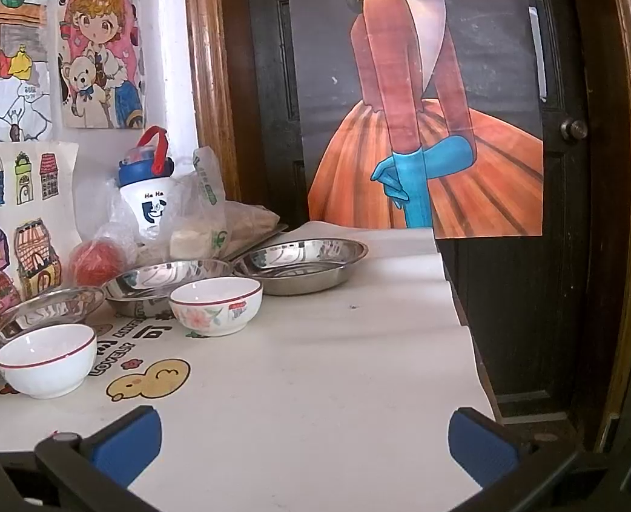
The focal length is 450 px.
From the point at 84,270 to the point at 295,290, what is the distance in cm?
28.5

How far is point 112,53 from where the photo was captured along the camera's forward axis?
26.77 inches

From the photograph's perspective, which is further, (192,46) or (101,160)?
(192,46)

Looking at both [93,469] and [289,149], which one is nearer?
[93,469]

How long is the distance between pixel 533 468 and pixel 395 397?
0.207 m

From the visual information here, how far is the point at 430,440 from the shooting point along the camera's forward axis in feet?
0.723

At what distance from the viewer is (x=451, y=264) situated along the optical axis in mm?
1113

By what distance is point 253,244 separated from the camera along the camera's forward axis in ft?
2.349

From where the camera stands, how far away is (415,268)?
54.1cm

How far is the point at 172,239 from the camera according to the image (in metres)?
0.583

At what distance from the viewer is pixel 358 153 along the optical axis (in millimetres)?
1073

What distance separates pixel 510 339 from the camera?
1140 millimetres

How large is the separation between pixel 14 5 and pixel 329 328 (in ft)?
1.899

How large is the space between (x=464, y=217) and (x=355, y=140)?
0.329m

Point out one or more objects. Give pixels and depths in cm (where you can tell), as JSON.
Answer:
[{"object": "poster", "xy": [421, 123], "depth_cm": 103.6}, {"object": "smaller floral bowl", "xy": [215, 305], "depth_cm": 36.7}, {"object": "water bottle", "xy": [145, 183]}]

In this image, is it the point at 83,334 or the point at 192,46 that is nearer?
the point at 83,334

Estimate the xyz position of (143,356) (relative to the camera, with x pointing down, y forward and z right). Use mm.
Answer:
(84, 356, -147)

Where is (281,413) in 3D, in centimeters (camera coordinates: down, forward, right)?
(9.5, 26.2, -2.1)
